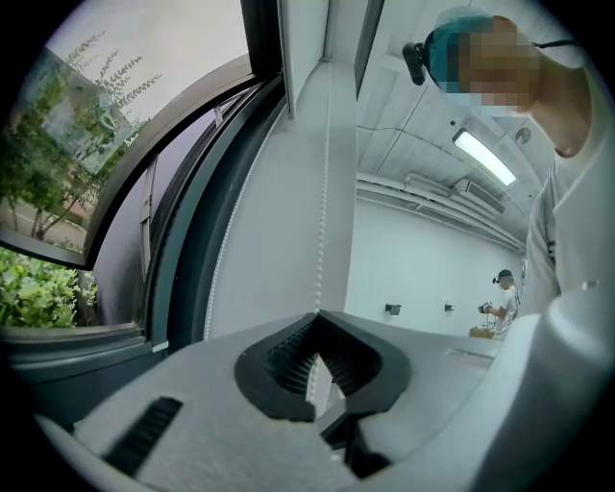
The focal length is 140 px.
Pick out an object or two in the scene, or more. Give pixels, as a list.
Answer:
- chain (324,189)

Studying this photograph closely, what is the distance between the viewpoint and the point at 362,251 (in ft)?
6.172

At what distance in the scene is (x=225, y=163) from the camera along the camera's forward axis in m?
0.239

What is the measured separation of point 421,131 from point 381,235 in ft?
4.687

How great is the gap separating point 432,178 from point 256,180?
8.375 ft

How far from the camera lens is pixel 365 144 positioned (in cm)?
153.3

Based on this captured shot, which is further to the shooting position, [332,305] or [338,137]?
[338,137]

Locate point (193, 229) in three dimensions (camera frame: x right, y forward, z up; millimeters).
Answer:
(-198, 205, 27)

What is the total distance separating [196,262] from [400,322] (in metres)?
2.239

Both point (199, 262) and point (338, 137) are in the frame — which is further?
point (338, 137)

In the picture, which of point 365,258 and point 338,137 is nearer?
point 338,137

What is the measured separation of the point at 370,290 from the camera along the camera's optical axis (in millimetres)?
1749

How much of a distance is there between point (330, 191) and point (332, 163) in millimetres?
79

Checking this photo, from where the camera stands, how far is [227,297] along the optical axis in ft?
0.721

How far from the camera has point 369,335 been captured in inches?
2.68

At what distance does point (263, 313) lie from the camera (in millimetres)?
210

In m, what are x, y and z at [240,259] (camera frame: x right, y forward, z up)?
(-0.122, 0.237, -0.025)

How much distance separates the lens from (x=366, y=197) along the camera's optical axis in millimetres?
2002
